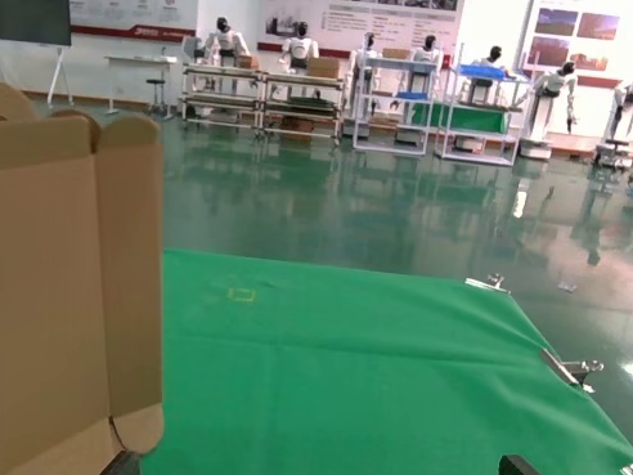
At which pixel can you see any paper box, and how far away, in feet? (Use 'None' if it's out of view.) <3, 323>, 1 ft
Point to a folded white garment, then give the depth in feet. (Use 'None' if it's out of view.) None
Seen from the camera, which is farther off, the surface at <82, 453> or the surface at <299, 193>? The surface at <299, 193>.
